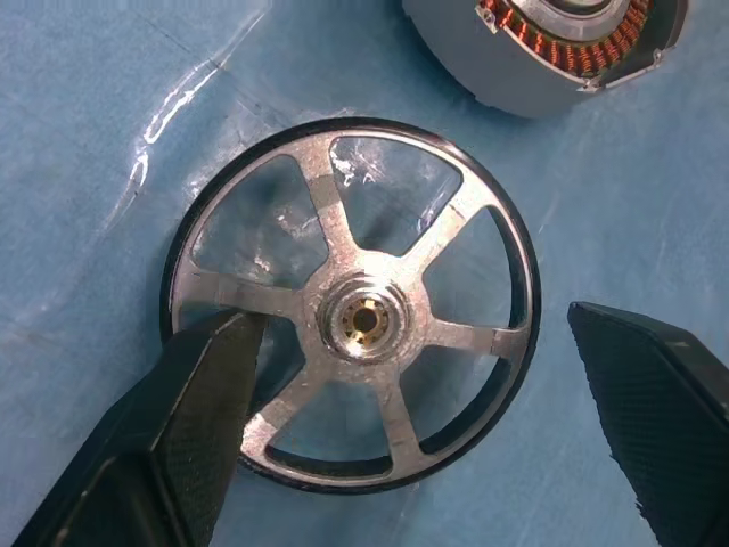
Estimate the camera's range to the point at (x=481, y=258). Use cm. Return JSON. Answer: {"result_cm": 15}
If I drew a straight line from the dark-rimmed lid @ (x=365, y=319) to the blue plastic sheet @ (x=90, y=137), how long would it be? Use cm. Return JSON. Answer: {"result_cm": 8}
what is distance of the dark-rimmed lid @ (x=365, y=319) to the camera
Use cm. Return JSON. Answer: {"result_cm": 10}
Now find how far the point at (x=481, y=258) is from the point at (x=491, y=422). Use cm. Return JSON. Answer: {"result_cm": 6}
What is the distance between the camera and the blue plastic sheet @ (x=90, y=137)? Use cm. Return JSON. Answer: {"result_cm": 11}
